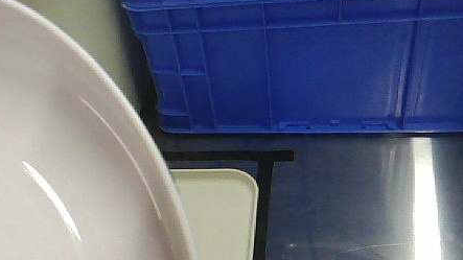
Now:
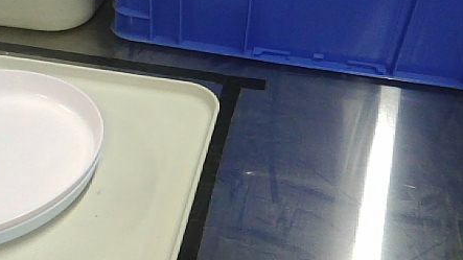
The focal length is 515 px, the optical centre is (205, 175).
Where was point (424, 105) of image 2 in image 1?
[435, 152]
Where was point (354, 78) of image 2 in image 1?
[370, 136]
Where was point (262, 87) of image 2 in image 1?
[291, 158]
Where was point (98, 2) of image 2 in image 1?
[141, 105]
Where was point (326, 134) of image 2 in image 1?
[352, 196]
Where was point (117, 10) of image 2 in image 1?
[160, 112]
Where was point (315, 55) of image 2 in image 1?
[332, 121]
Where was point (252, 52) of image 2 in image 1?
[278, 127]
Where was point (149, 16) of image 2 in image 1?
[187, 112]
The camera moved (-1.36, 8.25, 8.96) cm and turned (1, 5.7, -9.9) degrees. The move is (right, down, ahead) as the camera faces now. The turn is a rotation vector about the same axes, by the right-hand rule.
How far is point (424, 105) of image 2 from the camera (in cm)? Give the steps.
Same point in image 1: (435, 152)
Lens distortion: small
Without the rotation = (435, 152) rotated by (-1, -5.7, 9.9) degrees = (376, 196)
Parallax in y = 196 - 105 = 91 px
Pixels from centre = 196 - 175 = 21 px
Depth = (focal length * move down - pixels from centre * move ahead) / parallax = (515 * 8.25 - 21 * 8.96) / 91 = (4248.75 - 188.16) / 91 = 4060.59 / 91 = 44.6 cm
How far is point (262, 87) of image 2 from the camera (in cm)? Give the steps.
Same point in image 1: (291, 158)
Lens distortion: small
Without the rotation = (291, 158) rotated by (-1, -5.7, 9.9) degrees = (240, 178)
Parallax in y = 178 - 87 = 91 px
Pixels from centre = 178 - 175 = 3 px
Depth = (focal length * move down - pixels from centre * move ahead) / parallax = (515 * 8.25 - 3 * 8.96) / 91 = (4248.75 - 26.88) / 91 = 4221.87 / 91 = 46.4 cm
